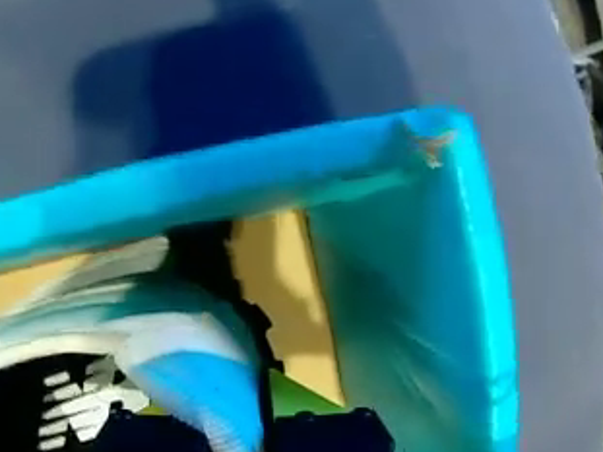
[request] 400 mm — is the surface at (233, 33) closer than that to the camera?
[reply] Yes.
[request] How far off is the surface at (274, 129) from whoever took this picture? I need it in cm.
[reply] 20.4 cm.
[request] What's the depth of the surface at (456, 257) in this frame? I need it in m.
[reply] 0.076 m.
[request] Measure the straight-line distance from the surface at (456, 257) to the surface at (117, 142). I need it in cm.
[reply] 17.3 cm.
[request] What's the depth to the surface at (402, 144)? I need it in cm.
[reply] 6.9 cm.
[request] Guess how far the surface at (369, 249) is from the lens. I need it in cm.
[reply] 12.5 cm.
